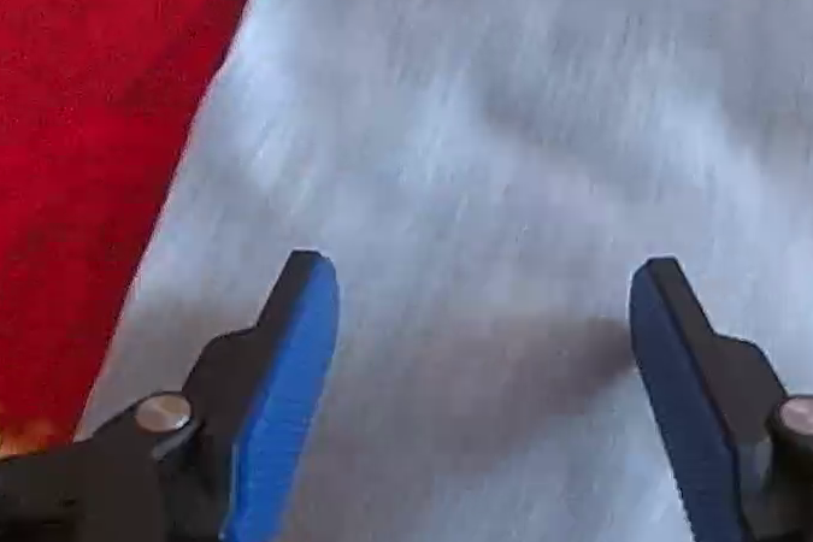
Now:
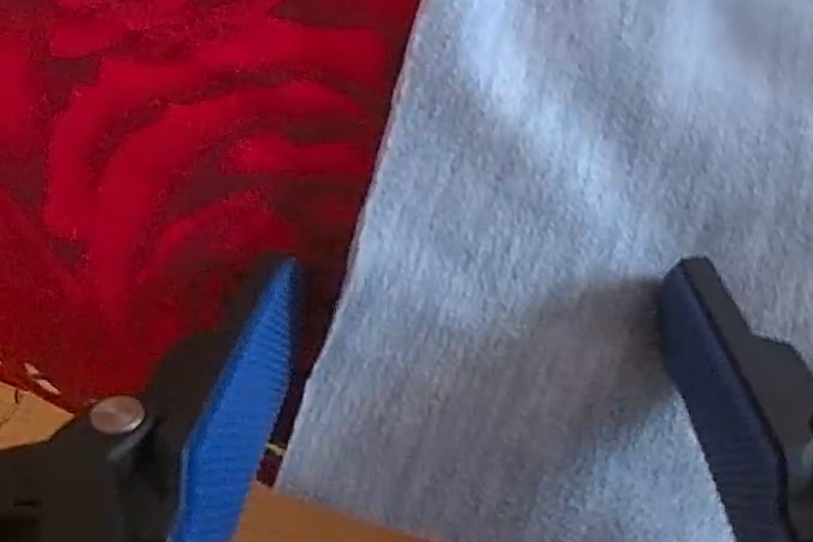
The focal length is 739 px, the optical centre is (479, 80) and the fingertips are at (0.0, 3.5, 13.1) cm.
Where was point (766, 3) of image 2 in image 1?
[523, 82]
